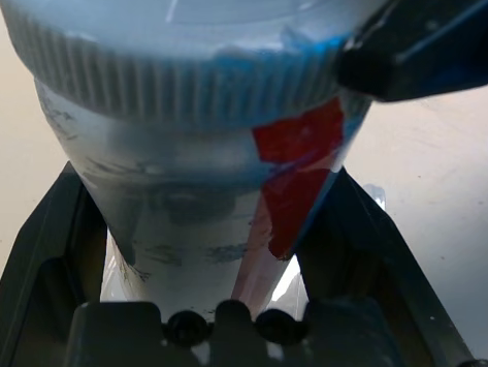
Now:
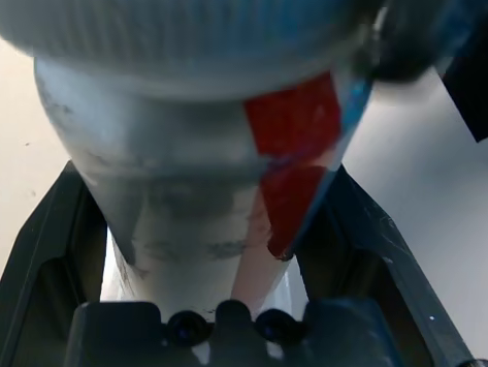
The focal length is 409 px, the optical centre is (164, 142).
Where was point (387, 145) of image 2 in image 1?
out of view
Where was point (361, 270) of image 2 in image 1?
on the gripper
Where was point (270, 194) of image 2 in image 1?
on the gripper
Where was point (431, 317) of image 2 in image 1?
on the gripper
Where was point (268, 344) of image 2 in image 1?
on the gripper
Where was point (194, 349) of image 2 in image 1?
on the gripper
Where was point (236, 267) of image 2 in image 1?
on the gripper
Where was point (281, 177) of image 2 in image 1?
on the gripper
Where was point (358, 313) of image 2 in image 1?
on the gripper
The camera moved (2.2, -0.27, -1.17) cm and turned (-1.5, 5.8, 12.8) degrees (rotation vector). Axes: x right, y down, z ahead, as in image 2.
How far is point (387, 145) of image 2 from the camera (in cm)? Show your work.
Same point in image 1: out of view, so can't triangulate
Depth: about 25.0 cm
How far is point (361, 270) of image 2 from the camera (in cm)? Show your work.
Same point in image 1: it moves with the camera, so can't triangulate
Depth: about 7.9 cm
